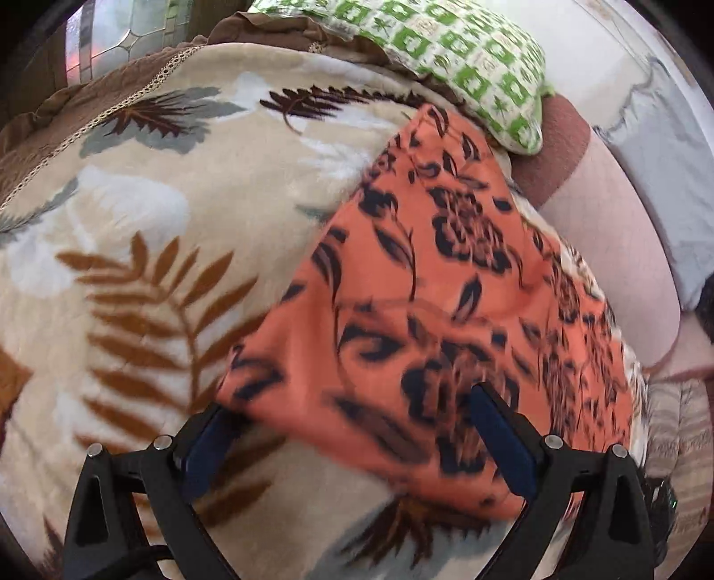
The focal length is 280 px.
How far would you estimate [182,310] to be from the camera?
11.1 centimetres

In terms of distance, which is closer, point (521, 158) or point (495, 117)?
point (495, 117)

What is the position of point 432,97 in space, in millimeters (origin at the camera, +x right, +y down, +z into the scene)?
(98, -269, 266)

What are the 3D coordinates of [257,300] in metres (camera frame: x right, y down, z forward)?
(-0.048, -0.003, 0.128)

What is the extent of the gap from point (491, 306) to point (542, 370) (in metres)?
0.057

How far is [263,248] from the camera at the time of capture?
0.140m

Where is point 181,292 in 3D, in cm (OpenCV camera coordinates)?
(-8.5, -0.7, 11.4)

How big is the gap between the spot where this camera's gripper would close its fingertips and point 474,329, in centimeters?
6.9

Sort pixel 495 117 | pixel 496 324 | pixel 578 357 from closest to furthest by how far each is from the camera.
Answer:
pixel 496 324, pixel 578 357, pixel 495 117

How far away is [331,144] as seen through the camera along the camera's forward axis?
0.198 meters

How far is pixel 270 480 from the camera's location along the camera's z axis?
9.6cm

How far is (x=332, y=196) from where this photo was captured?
17.3 centimetres

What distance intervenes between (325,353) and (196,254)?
88 millimetres

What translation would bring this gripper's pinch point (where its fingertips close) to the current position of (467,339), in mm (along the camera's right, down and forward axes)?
(58, -18, 3)

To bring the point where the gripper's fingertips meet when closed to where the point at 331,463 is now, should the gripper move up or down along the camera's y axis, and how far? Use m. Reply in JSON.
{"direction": "down", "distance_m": 0.036}

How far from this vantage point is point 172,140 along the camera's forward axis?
0.145 metres

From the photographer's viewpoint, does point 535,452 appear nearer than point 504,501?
Yes

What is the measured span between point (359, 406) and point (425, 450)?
3.5cm

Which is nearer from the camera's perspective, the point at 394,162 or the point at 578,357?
the point at 394,162

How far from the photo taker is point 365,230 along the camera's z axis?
14.2 centimetres

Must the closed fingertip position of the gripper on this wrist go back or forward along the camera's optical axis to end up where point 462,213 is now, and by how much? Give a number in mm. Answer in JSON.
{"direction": "forward", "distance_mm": 45}

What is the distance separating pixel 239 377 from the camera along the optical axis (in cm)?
8.6

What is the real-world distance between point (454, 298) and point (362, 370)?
2.89 inches

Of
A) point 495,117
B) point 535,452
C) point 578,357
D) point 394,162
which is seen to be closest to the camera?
point 535,452

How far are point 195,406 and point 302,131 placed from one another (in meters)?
0.216

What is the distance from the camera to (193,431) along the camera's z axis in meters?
0.071

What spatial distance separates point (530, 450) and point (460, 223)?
14.8cm
